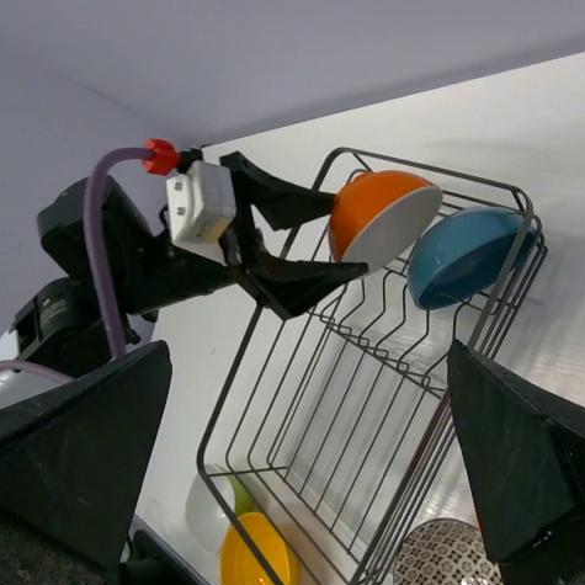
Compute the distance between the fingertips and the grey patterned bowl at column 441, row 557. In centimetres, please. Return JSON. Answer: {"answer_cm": 35.3}
